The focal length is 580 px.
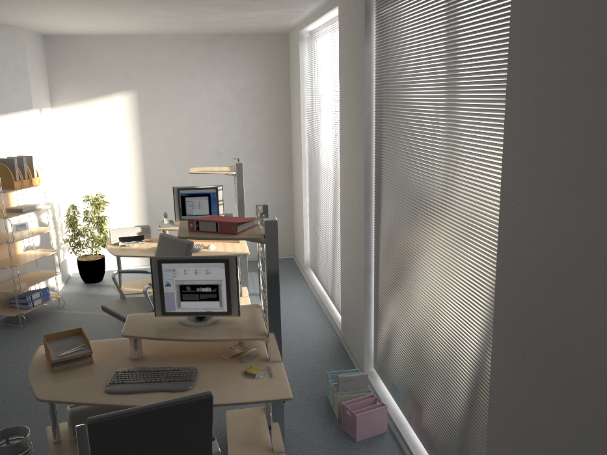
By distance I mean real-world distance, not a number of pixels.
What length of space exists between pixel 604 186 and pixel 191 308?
2421 millimetres

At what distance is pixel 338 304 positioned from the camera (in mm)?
5724

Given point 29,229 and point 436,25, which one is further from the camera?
point 29,229

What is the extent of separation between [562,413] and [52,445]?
2.77m

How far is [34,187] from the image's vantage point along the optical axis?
6.44 metres

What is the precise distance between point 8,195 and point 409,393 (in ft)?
15.1

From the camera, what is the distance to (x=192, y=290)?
11.2 ft

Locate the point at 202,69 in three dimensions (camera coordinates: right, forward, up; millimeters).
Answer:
(-1283, 7340, 2015)

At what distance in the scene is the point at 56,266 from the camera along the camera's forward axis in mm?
6906

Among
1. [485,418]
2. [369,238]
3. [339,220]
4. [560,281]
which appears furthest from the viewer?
[339,220]

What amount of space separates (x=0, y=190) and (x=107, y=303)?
1.86m

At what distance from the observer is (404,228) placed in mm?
3673

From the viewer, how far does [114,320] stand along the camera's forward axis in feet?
19.4

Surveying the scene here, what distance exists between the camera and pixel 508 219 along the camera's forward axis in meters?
2.25

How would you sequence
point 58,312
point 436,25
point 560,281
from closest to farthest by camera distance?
point 560,281 < point 436,25 < point 58,312

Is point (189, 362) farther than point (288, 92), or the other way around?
point (288, 92)

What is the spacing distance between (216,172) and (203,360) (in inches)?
112

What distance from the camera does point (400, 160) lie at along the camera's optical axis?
12.1 feet

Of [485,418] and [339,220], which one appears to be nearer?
[485,418]

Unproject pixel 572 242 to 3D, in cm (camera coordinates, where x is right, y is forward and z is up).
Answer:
(87, 187, -5)

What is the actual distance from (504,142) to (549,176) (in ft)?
1.08

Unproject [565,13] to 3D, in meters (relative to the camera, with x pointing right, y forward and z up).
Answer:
(0.83, 1.83, 0.67)

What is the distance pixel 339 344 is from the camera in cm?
525
